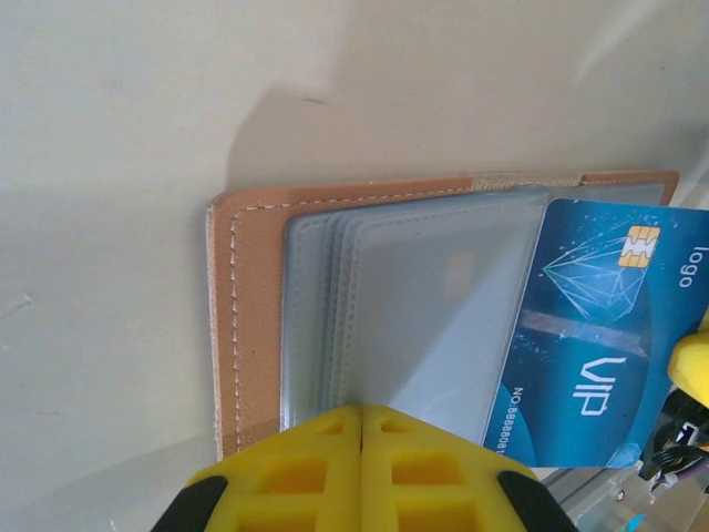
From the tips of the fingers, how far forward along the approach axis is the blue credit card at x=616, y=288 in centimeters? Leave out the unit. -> 3.0
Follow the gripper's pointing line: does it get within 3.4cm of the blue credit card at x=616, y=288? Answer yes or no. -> No.
